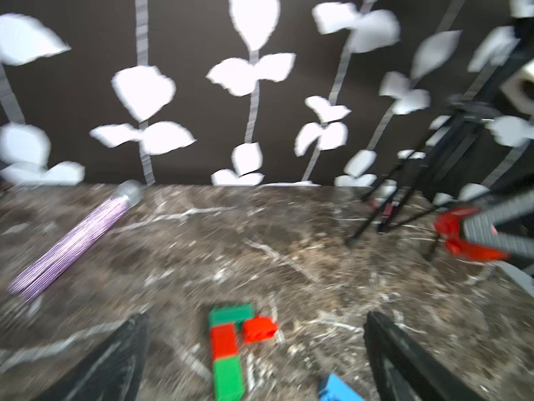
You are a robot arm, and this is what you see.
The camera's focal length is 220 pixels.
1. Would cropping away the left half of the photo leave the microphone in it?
No.
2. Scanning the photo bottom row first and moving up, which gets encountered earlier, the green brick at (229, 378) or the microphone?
The green brick.
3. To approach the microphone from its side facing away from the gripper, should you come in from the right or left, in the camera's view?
Left.
